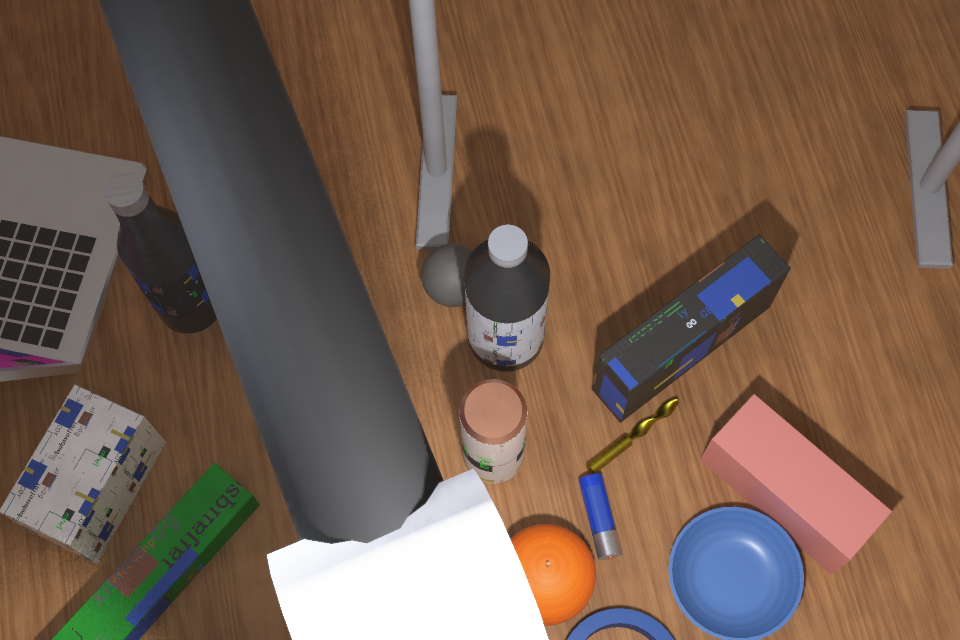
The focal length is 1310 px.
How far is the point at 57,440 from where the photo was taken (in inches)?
42.16

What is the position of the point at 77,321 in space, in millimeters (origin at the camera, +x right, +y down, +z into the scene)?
(-362, 1, 1180)

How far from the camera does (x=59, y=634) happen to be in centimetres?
105.8

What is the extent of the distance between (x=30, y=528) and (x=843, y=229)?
2.497ft

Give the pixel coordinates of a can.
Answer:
(493,430)

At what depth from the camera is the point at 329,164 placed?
4.093 feet

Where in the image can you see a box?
(84,474)

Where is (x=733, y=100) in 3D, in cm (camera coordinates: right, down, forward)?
(24.4, -21.2, 126.7)

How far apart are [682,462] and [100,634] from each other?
505 millimetres

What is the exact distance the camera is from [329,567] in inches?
21.67

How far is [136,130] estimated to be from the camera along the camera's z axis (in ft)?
4.144

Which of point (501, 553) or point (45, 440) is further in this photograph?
point (45, 440)

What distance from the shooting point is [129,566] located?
107.7cm

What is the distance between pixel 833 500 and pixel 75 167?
29.39 inches

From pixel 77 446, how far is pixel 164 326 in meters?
0.161

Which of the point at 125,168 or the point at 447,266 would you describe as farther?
the point at 125,168

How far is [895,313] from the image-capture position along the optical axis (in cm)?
118.7

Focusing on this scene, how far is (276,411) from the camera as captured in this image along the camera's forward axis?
578 mm
